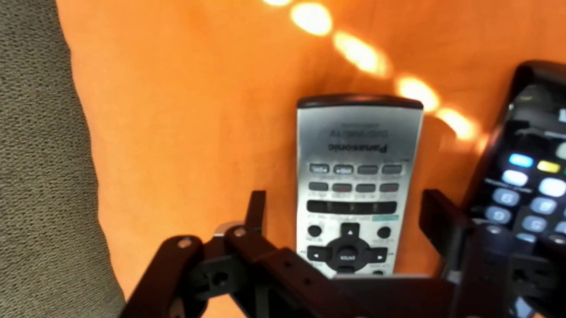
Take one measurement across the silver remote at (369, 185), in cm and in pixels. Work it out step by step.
True span ≈ 4.8 cm
Edge pixels: (297, 185), (409, 186)
Apparent span = √((409 − 297)² + (186 − 185)²) = 112 px
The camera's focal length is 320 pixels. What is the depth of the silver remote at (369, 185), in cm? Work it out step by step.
Distance = focal length × true span / apparent span = 320 × 4.8 / 112 = 13.7 cm
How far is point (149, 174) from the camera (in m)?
0.169
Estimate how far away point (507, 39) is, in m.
0.134
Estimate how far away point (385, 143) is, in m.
0.131
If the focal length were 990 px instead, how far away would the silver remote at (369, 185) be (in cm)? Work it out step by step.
Distance = focal length × true span / apparent span = 990 × 4.8 / 112 = 42.4 cm
